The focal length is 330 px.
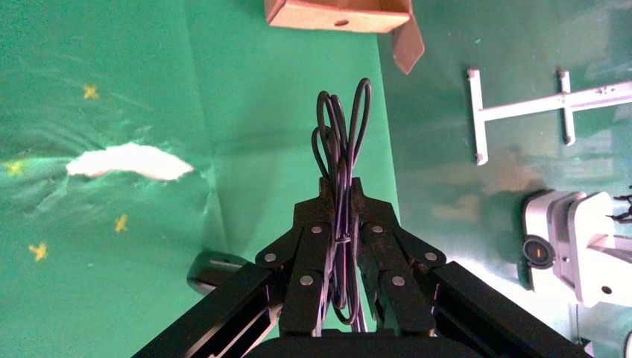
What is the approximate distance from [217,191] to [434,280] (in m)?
0.297

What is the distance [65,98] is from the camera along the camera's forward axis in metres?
0.288

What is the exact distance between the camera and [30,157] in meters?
0.277

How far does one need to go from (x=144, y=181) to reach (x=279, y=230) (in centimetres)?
15.5

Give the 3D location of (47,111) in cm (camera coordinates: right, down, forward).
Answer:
(-23.8, -6.2, 28.2)

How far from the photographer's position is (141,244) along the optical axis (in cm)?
31.8

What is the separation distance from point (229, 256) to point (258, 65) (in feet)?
0.719

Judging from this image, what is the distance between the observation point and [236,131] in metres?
0.363

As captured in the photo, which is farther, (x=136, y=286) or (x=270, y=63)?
(x=270, y=63)

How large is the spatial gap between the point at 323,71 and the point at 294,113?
7.2 cm

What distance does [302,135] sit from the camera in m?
0.403

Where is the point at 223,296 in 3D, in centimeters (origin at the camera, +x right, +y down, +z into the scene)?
(-2.5, 3.0, 8.6)

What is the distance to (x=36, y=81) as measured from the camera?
279 mm

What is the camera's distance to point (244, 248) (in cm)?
36.8

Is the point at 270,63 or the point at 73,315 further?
the point at 270,63

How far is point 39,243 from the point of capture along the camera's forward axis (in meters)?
0.280
